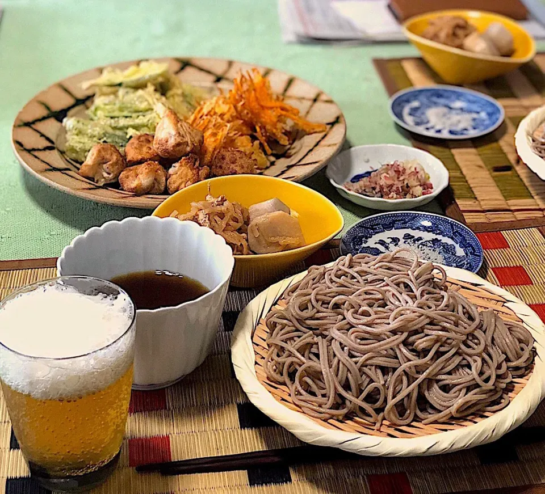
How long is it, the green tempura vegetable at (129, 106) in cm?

14.1 cm

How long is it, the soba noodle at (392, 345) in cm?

17.2 cm

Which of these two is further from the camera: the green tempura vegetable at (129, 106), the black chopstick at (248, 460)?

the green tempura vegetable

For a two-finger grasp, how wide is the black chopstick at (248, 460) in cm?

0.9 cm

